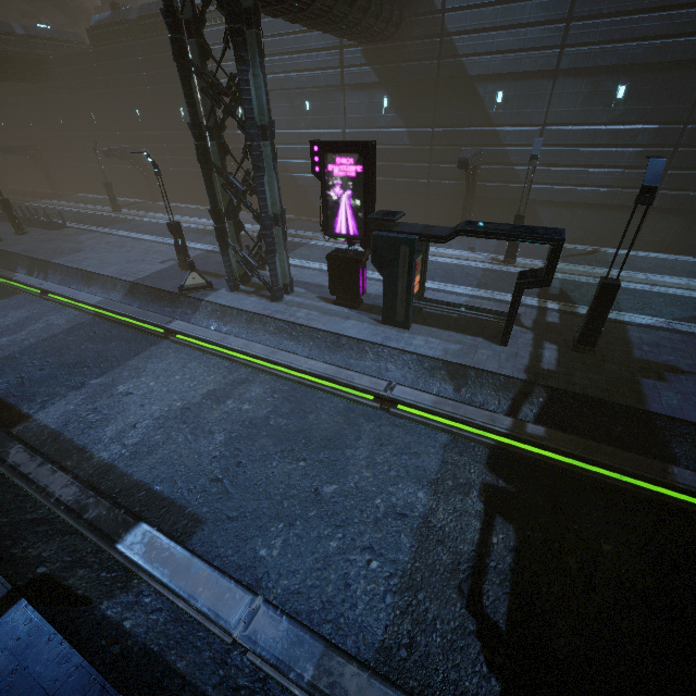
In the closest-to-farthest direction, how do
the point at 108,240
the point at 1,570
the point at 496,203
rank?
the point at 1,570
the point at 496,203
the point at 108,240

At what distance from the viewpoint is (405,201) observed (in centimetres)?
2398

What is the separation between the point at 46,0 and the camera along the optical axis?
40.7 m

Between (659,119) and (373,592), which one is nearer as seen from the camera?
(373,592)

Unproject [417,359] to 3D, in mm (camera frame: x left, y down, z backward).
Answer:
(-2355, 389, -11867)

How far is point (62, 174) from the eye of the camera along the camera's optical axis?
132 ft

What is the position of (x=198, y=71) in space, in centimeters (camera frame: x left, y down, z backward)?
(494, -915, -1151)

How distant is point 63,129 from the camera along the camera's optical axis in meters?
36.3

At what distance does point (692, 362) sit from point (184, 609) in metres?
15.3

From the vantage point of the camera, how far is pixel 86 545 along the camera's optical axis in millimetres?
7750

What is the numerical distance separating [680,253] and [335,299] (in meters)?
19.2

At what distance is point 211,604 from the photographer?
618 centimetres

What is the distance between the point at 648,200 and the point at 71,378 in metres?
19.1

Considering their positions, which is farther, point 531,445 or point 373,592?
point 531,445

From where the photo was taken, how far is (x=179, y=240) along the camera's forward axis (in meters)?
18.2

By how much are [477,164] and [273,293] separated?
14299 millimetres

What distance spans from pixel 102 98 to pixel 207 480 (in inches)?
1533

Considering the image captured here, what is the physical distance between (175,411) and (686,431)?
574 inches

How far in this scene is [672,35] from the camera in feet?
49.4

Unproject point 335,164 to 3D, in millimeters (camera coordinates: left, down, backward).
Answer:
(431, -6319, -12000)

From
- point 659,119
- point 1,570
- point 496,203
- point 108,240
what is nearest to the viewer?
point 1,570

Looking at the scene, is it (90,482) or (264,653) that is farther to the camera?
(90,482)

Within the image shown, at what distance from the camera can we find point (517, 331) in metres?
12.8
